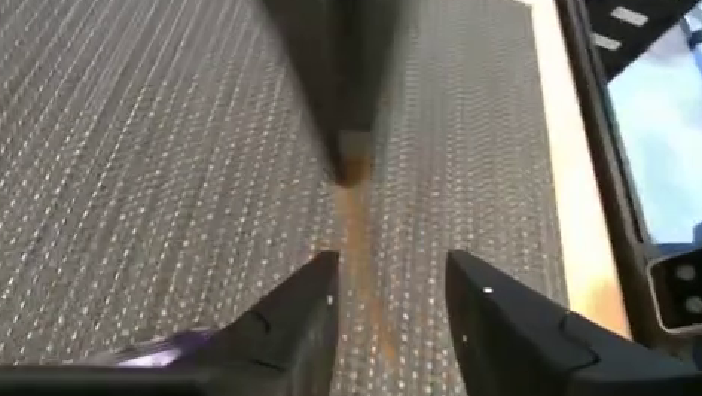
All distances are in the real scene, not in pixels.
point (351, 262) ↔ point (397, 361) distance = 5.3 cm
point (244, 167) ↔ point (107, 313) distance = 9.7 cm
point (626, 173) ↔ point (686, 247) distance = 8.8 cm
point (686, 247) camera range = 26.5 cm
